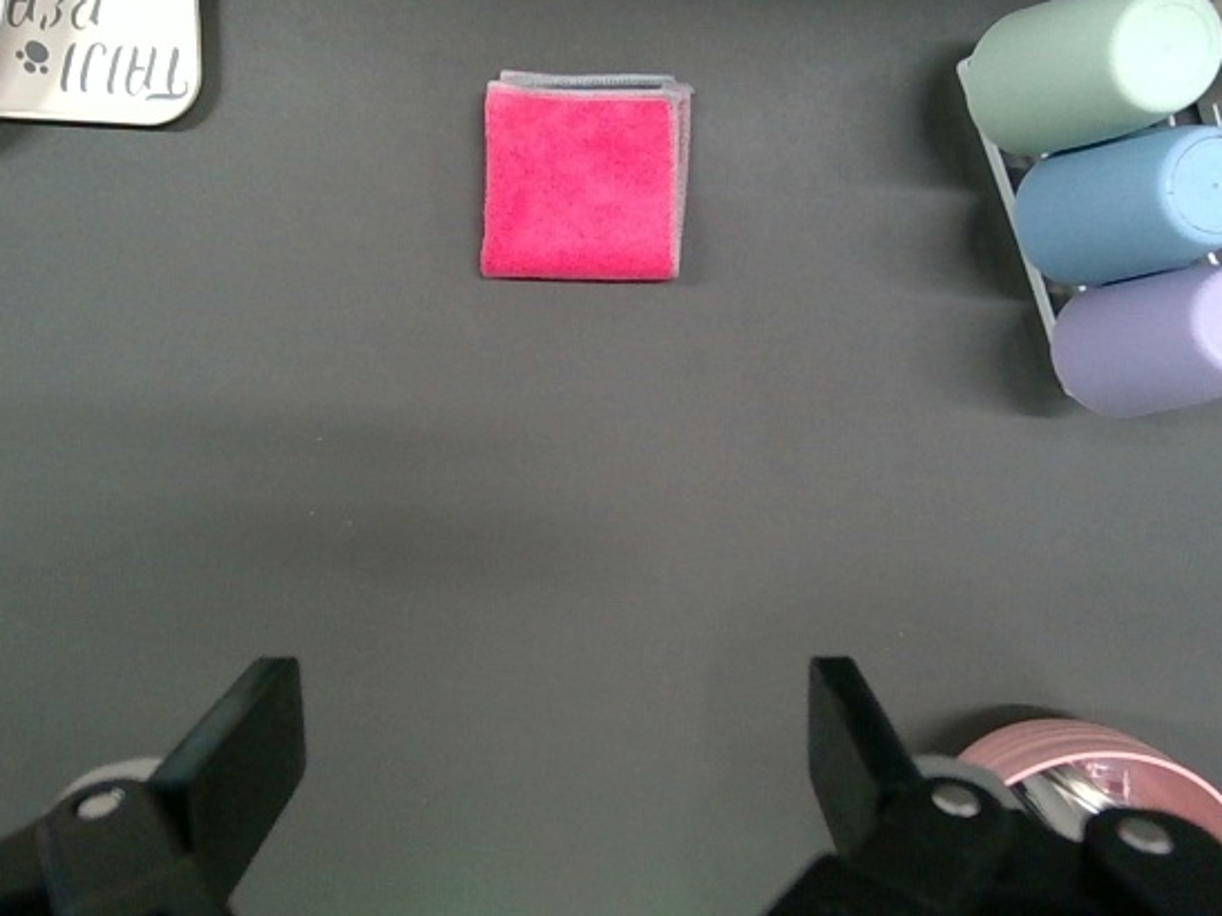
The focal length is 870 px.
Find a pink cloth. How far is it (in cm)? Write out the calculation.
Position in the image: (586, 155)
Edge pixels: (583, 277), (589, 79)
Apparent span = sqrt((589 - 583)^2 + (277 - 79)^2) = 198 px
True span: about 11.8 cm
Distance from the camera = focal length * true span / apparent span = 870 * 11.8 / 198 = 51.8 cm
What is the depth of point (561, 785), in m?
0.615
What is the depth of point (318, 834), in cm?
62.8
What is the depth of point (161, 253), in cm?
54.9
